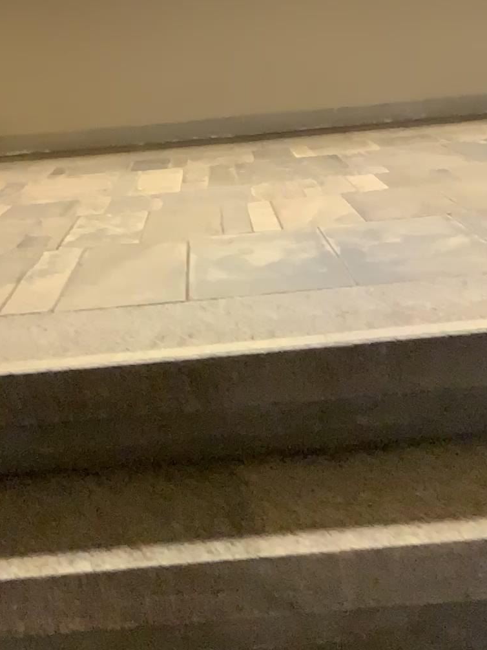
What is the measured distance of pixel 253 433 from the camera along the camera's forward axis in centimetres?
143

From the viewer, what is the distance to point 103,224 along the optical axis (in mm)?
2453

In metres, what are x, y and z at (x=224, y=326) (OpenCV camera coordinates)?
(-0.03, 0.00, 1.52)

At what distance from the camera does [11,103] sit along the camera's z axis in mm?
4348

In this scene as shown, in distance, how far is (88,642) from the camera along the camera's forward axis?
1.22 metres

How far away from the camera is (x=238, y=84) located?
437 centimetres

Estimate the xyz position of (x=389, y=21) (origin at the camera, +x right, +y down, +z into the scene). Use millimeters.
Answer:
(593, -1232, 4337)

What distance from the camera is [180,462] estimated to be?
144 centimetres

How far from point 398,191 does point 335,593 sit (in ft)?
5.19

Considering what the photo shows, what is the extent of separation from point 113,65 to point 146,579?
349 cm

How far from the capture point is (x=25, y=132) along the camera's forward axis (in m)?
4.37

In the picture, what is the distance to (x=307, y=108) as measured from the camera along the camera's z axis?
440 cm

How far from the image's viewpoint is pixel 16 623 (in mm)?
1164

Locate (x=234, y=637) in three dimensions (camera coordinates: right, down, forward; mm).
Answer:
(-11, 378, 1224)
